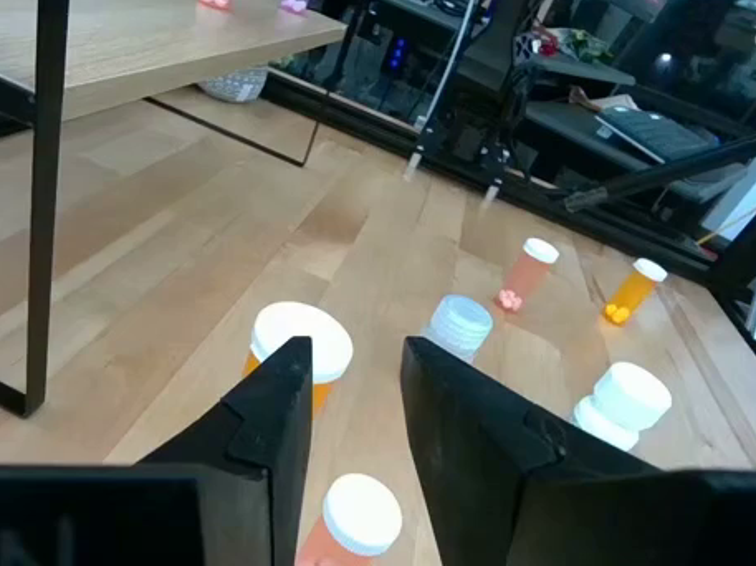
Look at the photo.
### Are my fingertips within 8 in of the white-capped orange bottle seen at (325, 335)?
yes

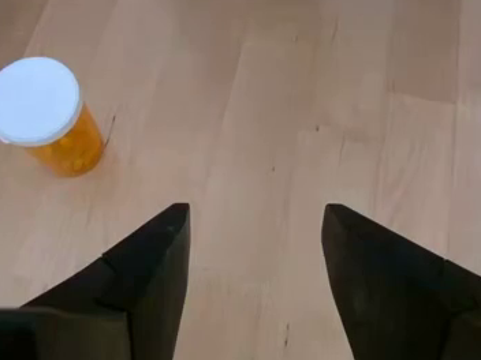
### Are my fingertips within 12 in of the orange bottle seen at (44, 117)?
yes

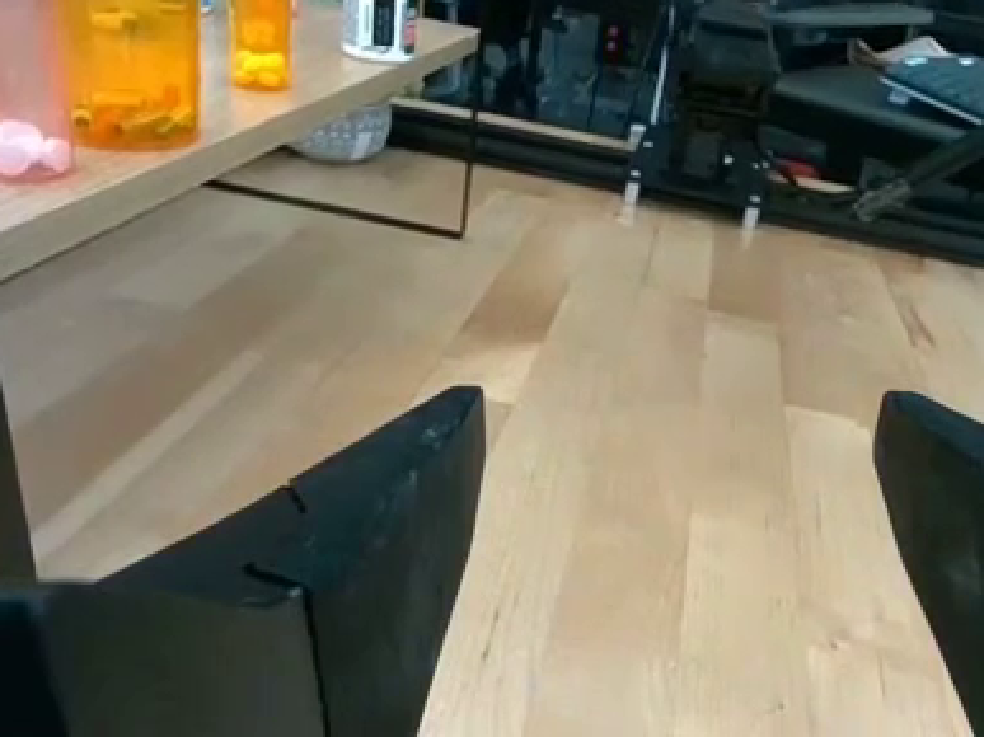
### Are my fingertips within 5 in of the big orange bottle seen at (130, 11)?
no

